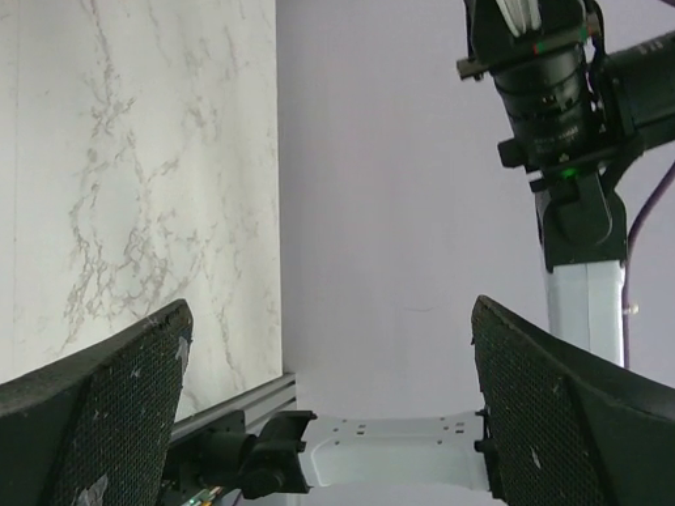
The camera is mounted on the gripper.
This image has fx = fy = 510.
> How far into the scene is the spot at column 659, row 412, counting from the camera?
About 7.1 cm
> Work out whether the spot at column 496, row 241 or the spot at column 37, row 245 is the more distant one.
The spot at column 496, row 241
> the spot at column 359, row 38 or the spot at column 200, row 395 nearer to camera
The spot at column 200, row 395
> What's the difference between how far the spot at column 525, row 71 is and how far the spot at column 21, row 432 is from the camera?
About 24.6 cm
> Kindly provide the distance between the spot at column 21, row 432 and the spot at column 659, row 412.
About 8.8 cm
